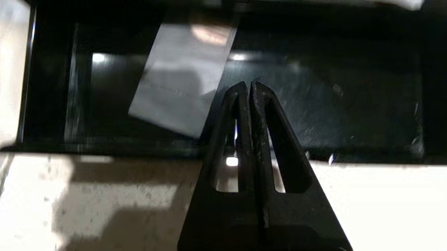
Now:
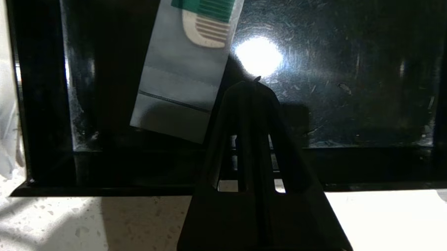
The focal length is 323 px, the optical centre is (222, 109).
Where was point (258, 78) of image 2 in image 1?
hidden
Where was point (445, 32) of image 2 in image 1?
[423, 114]
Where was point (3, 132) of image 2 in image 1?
out of view
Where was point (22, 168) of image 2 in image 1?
out of view
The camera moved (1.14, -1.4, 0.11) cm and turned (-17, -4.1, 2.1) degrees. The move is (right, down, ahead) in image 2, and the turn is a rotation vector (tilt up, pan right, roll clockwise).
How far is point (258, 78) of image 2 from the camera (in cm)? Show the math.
In image 1: hidden, so can't triangulate
Depth ≈ 17.3 cm
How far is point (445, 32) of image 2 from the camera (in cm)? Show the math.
In image 1: (423, 114)
Lens distortion: small
Without the rotation = (423, 114) rotated by (17, 4.1, -2.1) degrees = (465, 5)
Shift in y = 5 - 32 = -27 px
Pixels from centre = 5 - 109 = -104 px
Depth = (focal length · move down - pixels from centre · move ahead) / shift = (323 · (-1.4) - (-104) · 0.11) / (-27) = (-452.2 - (-11.44)) / (-27) = -440.76 / (-27) = 16.3 cm
